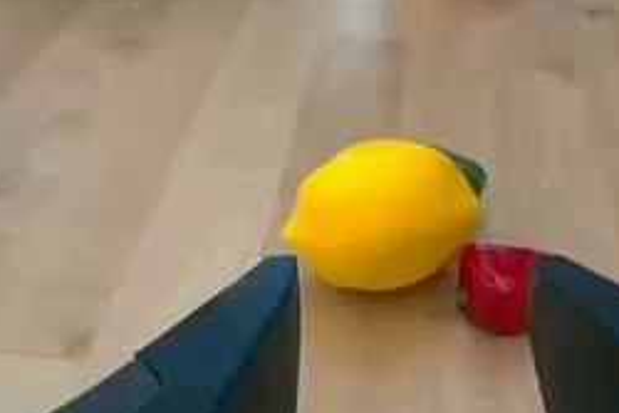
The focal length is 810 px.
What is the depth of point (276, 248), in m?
0.302
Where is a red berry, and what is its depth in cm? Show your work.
Pixel: (498, 288)
Edge pixels: (490, 329), (497, 245)
Apparent size = sqrt((497 - 490)^2 + (329 - 245)^2) = 84 px
Actual size ≈ 2.8 cm
Distance from the camera = focal length * actual size / apparent size = 810 * 2.8 / 84 = 27.0 cm
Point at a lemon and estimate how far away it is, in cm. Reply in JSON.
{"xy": [387, 216], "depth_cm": 26.1}
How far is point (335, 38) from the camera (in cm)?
45.2
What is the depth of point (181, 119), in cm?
37.4
